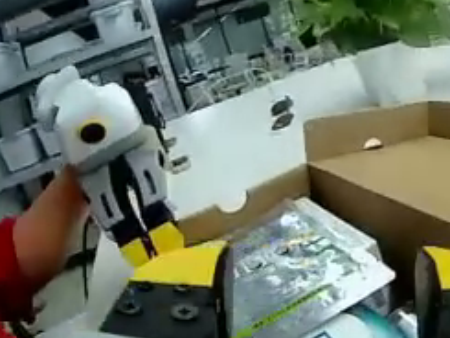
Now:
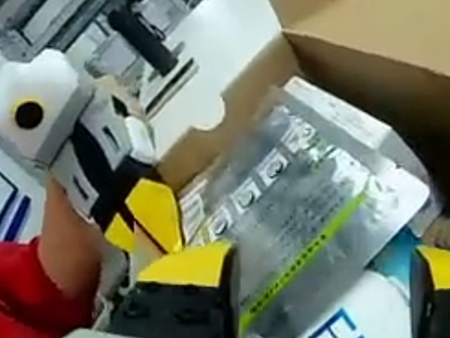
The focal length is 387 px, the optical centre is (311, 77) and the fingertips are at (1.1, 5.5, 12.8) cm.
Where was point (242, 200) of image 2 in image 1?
[250, 264]
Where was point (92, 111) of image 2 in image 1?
[139, 153]
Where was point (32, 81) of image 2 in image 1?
[106, 108]
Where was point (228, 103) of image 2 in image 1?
[249, 199]
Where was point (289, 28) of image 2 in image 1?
[312, 162]
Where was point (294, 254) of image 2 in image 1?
[289, 301]
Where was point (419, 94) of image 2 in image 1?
[396, 224]
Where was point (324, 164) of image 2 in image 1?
[320, 253]
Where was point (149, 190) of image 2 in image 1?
[171, 232]
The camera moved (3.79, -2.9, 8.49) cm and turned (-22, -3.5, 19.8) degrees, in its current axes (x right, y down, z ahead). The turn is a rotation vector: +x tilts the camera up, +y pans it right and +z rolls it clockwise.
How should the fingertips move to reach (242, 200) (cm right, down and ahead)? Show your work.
Same point in image 1: (250, 264)
Lens distortion: too large to triangulate
Depth by eye ≈ 18.9 cm
Right of the camera ≈ -3.5 cm
Down from the camera ≈ 6.3 cm
From the fingertips = (right, down, depth) - fingertips = (-3.5, 6.3, 18.9) - (1.1, 5.5, 12.8) = (-4.6, 0.8, 6.1) cm
Between the fingers? no
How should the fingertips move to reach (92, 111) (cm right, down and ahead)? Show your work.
Same point in image 1: (139, 153)
Lens distortion: too large to triangulate
Depth by eye ≈ 23.6 cm
Right of the camera ≈ -15.1 cm
Down from the camera ≈ 2.3 cm
From the fingertips = (right, down, depth) - fingertips = (-15.1, 2.3, 23.6) - (1.1, 5.5, 12.8) = (-16.2, -3.2, 10.8) cm
Between the fingers? no
